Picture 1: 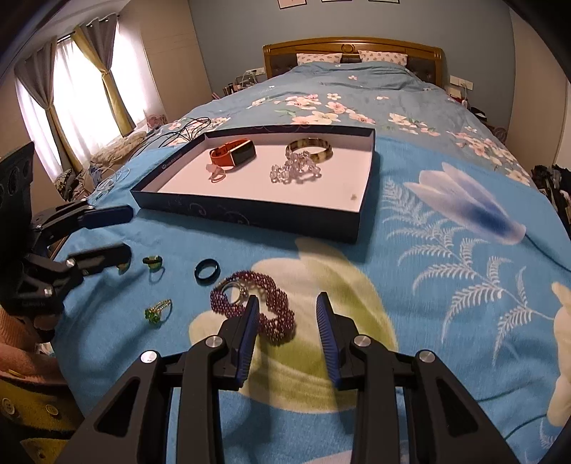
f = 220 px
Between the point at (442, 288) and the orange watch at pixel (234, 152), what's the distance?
around 27.8 centimetres
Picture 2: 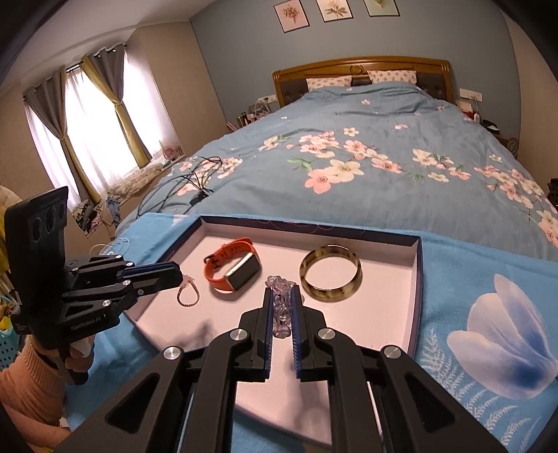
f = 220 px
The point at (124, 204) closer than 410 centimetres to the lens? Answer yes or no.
yes
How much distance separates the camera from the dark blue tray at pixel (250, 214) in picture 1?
around 18.6 centimetres
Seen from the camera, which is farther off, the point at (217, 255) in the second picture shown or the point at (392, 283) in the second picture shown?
the point at (217, 255) in the second picture shown
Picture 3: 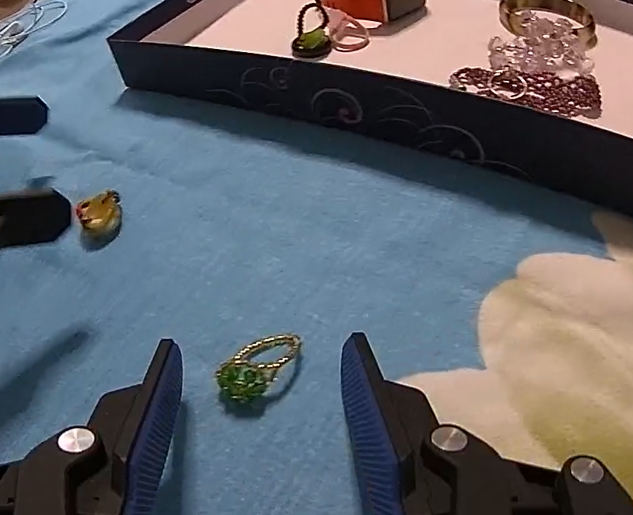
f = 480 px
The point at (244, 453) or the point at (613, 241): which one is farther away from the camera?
the point at (613, 241)
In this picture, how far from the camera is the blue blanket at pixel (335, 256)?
around 15.6 centimetres
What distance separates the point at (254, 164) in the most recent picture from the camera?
around 19.0 centimetres
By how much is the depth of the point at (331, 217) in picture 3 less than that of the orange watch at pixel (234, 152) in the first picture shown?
10.0 centimetres
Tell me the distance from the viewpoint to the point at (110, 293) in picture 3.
around 15.7 centimetres
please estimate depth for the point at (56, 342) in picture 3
around 14.5 centimetres
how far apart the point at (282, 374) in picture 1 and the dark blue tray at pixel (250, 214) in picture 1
around 12.9 centimetres
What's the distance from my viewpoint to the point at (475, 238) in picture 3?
around 15.4 centimetres
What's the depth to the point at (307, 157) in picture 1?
around 23.9 centimetres
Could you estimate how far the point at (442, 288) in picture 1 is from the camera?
around 12.6 centimetres
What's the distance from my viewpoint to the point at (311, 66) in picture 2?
around 157.3 centimetres
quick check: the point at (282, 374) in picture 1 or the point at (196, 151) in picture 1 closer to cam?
the point at (282, 374) in picture 1
